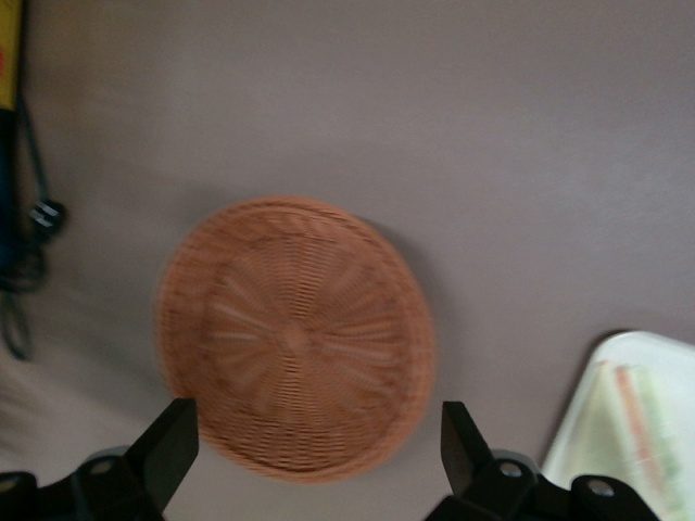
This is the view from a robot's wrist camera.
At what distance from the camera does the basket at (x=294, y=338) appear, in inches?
about 18.1 inches
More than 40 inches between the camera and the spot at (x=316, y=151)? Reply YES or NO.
NO
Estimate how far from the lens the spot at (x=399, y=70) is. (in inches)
about 15.9 inches
